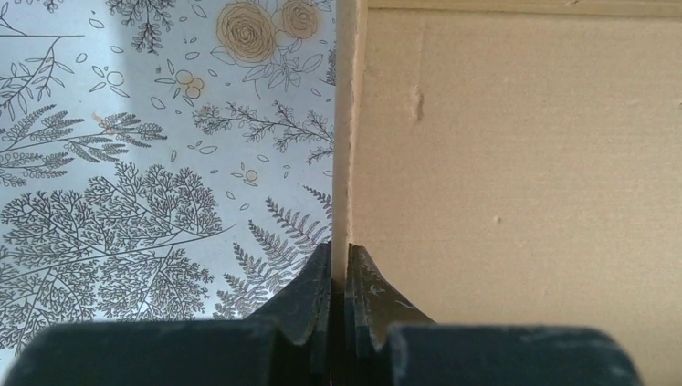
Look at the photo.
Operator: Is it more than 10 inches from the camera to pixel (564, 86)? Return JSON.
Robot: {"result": false}
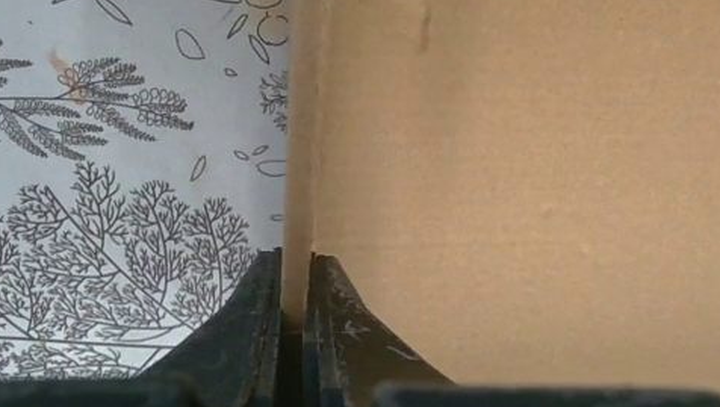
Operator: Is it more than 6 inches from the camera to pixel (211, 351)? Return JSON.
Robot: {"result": false}
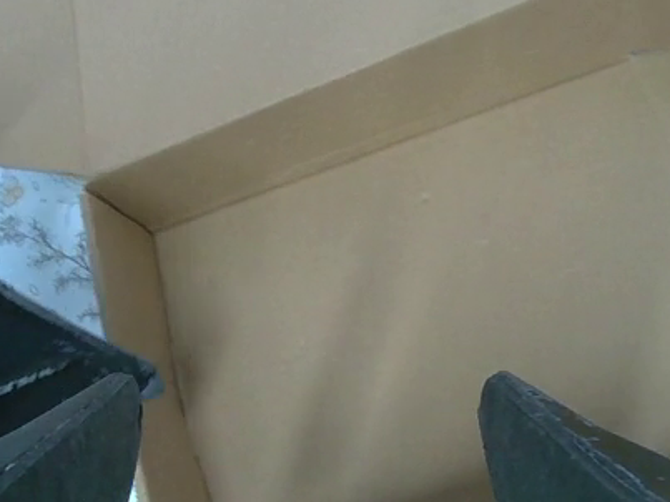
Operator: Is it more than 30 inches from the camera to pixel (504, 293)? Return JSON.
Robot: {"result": false}
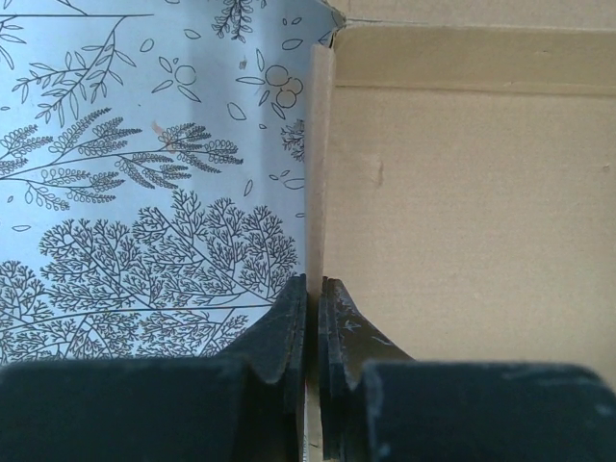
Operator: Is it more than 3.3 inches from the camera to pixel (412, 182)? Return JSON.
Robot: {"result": true}
